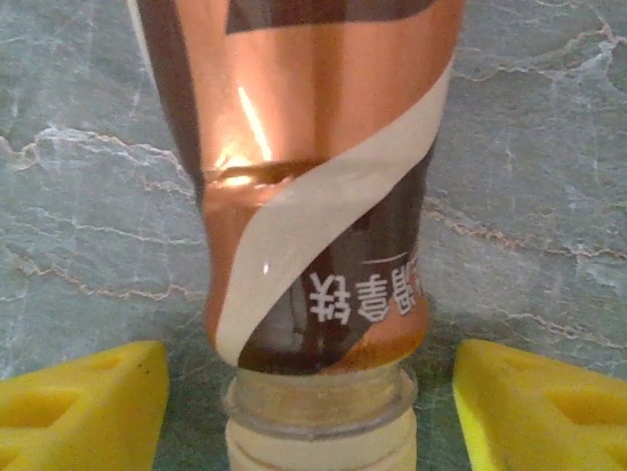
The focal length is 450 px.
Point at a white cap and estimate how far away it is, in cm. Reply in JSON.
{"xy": [385, 448], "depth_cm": 6.7}
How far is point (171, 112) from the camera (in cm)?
6.4
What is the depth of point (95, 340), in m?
0.099
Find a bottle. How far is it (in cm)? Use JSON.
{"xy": [298, 41], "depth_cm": 5.2}
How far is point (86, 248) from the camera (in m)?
0.101
